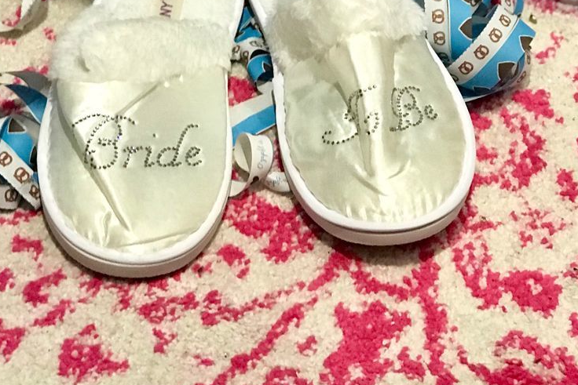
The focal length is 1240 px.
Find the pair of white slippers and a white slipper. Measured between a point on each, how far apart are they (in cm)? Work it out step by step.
Pair of white slippers: pixel (179, 106), depth ≈ 70.5 cm
White slipper: pixel (143, 114), depth ≈ 69.6 cm
Offset in the image plane ≈ 2.1 cm
Depth offset = 70.5 - 69.6 = 0.9 cm
Straight-line distance = sqrt(offset in the image plane^2 + depth offset^2) = sqrt(2.1^2 + 0.9^2) = 2.3 cm
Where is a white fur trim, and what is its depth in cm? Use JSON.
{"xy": [137, 49], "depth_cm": 71.2}
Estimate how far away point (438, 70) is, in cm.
71.5
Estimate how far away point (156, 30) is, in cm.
72.3
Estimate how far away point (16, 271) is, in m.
0.672
